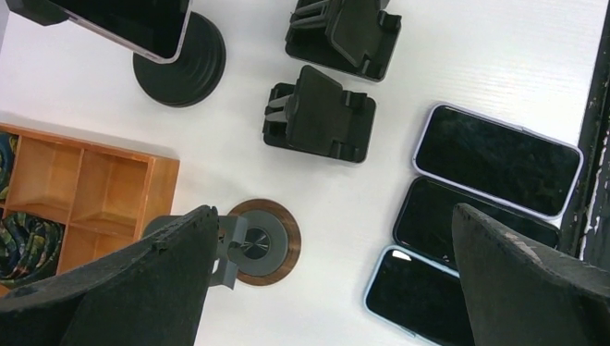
Estimate the camera's range to the spot at column 310, row 320.
(a) 37 inches (b) 25 inches (c) 17 inches
Answer: (c)
How far off is the spot at column 437, row 283 from whoever took this picture?
(a) 10 inches (b) 7 inches (c) 15 inches
Answer: (c)
What's the camera depth reading for the spot at column 487, row 134?
(a) 32 inches (b) 7 inches (c) 15 inches
Answer: (c)
How far is the spot at column 19, row 54 away from the spot at column 101, row 247?
(a) 11 inches (b) 18 inches
Answer: (a)
In three-dimensional space, how far apart are the spot at column 310, row 320 and the spot at column 152, row 314?
(a) 35 inches (b) 55 inches (c) 22 inches (d) 14 inches
Answer: (d)
